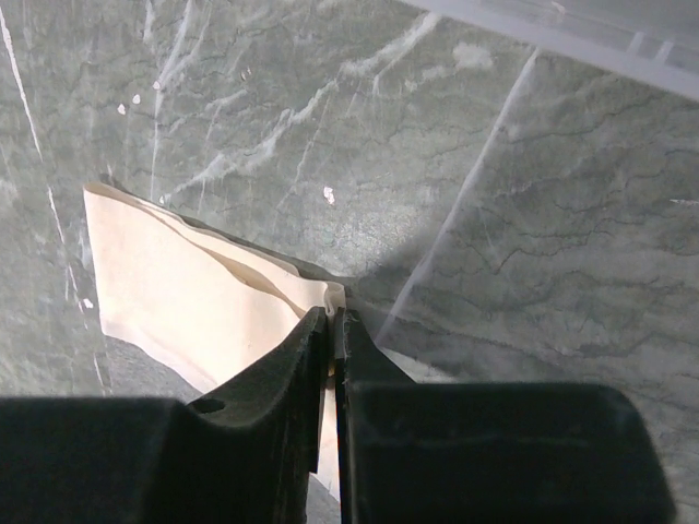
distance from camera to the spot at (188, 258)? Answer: The depth of the spot at (188, 258) is 185 mm.
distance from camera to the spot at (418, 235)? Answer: The depth of the spot at (418, 235) is 127 mm.
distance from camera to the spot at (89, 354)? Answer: The depth of the spot at (89, 354) is 275 mm.
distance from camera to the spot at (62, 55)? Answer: The depth of the spot at (62, 55) is 181 mm.
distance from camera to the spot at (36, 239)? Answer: The depth of the spot at (36, 239) is 255 mm.
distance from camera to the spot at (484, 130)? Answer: The depth of the spot at (484, 130) is 108 mm.
